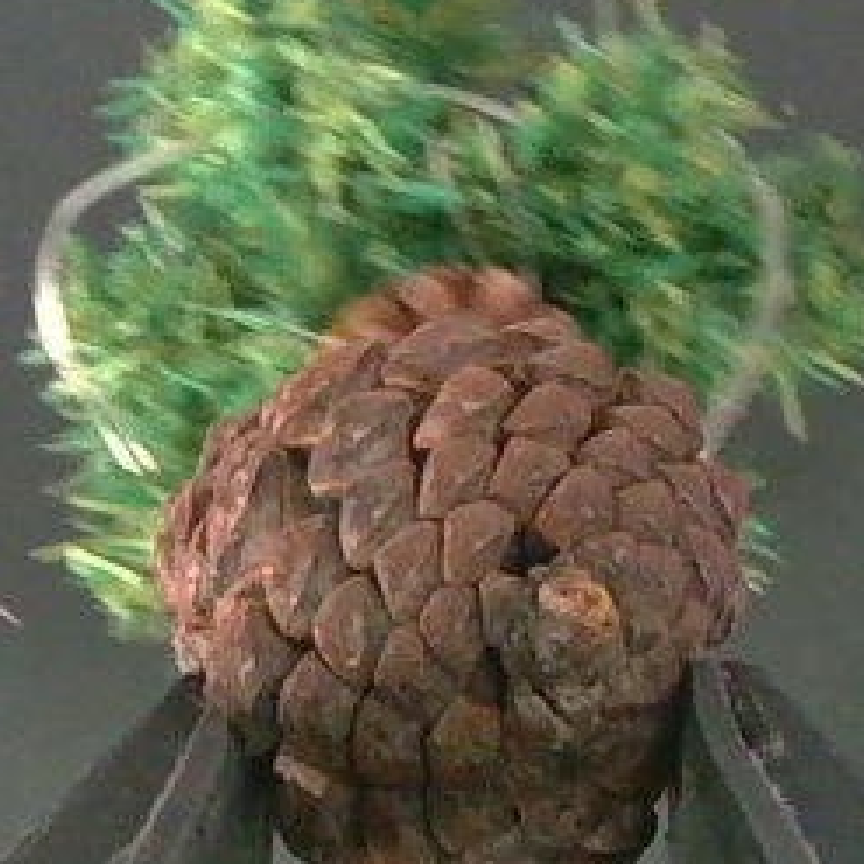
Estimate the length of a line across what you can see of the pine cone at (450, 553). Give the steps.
True size ≈ 4.3 cm
Opposite edges: (329, 343), (630, 863)
Size in pixels = √((630 - 329)² + (863 - 343)²) = 601 px
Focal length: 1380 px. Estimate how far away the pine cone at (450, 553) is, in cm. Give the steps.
Distance = focal length · true size / size in pixels = 1380 · 4.3 / 601 = 9.9 cm
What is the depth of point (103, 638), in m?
0.497
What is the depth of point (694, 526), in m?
0.100
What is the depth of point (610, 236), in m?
0.237
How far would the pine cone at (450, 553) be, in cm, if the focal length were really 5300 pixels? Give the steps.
Distance = focal length · true size / size in pixels = 5300 · 4.3 / 601 = 37.9 cm
